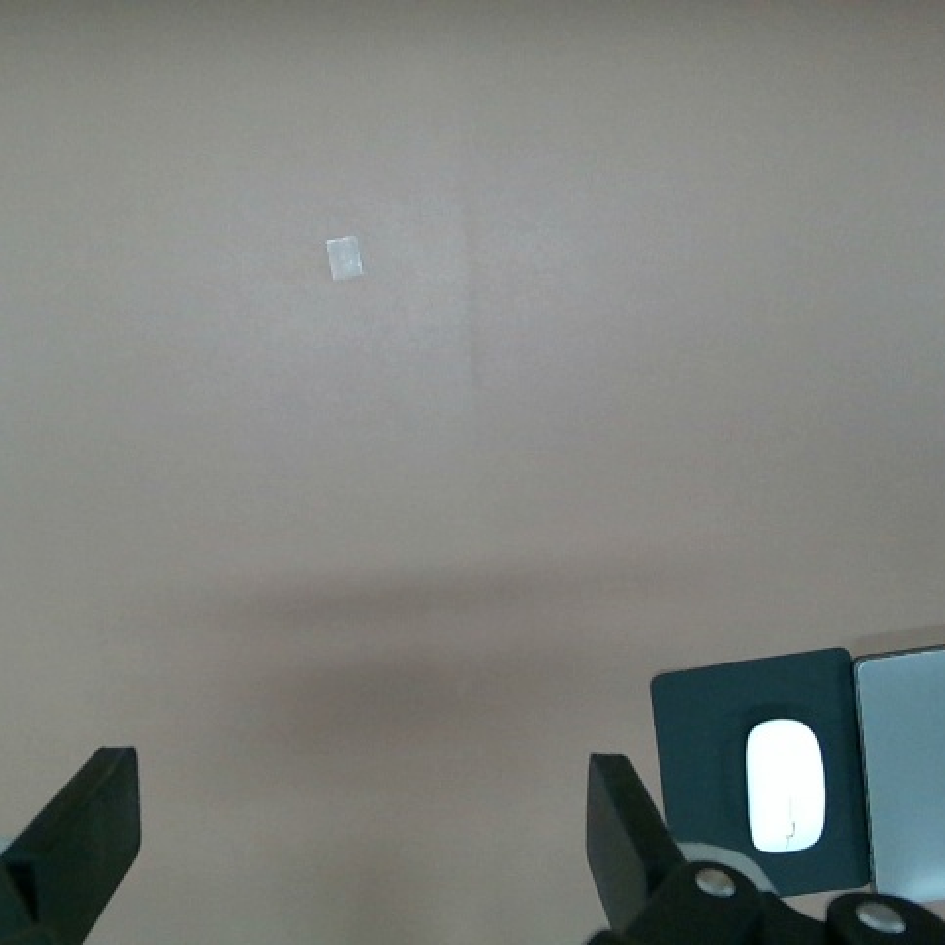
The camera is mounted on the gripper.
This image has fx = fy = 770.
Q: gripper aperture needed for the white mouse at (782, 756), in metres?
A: 0.060
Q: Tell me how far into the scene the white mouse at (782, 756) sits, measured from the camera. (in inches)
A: 23.8
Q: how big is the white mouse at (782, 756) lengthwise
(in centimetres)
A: 11.0
